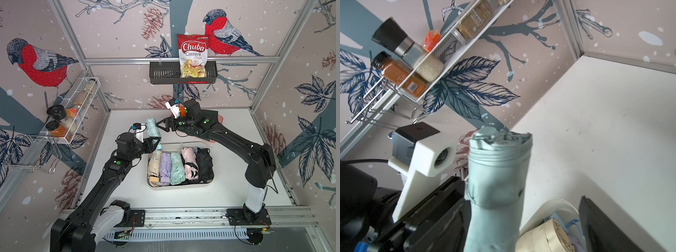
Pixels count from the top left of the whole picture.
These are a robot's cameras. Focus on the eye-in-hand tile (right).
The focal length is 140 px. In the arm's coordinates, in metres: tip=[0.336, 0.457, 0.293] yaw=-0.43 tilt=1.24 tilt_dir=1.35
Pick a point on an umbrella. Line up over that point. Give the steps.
Umbrella: pixel (497, 184)
Spot straight below the gripper: (598, 240)
Error right in the image ≈ -0.018 m
Error up in the image ≈ 0.014 m
Image right, in the arm's axes = (cos(yaw), sin(yaw)) = (cos(-0.43), sin(-0.43)) = (0.909, -0.417)
Image up, in the arm's axes = (-sin(yaw), cos(yaw)) = (0.417, 0.909)
Move = error right * image right + error up * image up = -0.018 * (0.909, -0.417) + 0.014 * (0.417, 0.909) = (-0.011, 0.020) m
New position = tip + move = (0.336, 0.457) + (-0.011, 0.020) = (0.325, 0.477) m
Distance to move = sqrt((-0.011)^2 + 0.020^2) = 0.023 m
Lined up before the move (within 0.02 m)? 0.023 >= 0.02, so no
